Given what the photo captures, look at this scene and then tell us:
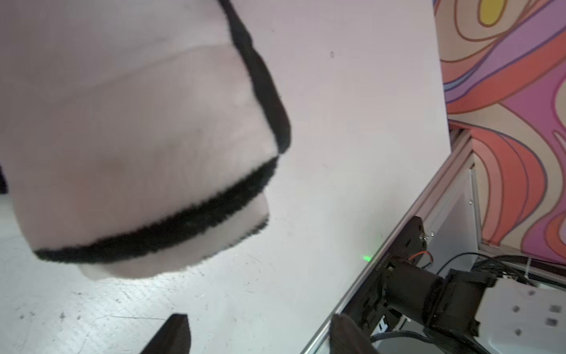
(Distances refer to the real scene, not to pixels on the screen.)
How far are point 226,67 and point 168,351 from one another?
0.083 metres

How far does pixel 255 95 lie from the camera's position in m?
0.094

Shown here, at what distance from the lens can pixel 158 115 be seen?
7.8cm

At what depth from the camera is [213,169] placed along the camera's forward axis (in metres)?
0.083

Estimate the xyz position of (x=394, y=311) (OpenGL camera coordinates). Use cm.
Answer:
(16.9, -19.3, -43.3)

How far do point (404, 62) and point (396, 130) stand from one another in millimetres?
80

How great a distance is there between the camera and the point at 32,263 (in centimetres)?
14.5

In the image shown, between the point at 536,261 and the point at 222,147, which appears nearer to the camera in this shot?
the point at 222,147

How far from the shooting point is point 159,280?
195 mm

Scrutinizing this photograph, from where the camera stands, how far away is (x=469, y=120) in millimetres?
527

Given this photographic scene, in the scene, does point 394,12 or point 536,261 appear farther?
point 536,261

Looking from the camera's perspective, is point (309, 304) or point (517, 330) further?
point (309, 304)

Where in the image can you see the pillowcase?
(138, 150)

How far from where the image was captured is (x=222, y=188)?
0.084m

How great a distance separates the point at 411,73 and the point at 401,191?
15.1 cm

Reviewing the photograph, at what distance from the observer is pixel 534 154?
0.491 meters

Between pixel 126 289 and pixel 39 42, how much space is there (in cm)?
16.2

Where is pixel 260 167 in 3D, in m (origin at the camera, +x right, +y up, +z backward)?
(-0.008, 0.003, -0.091)
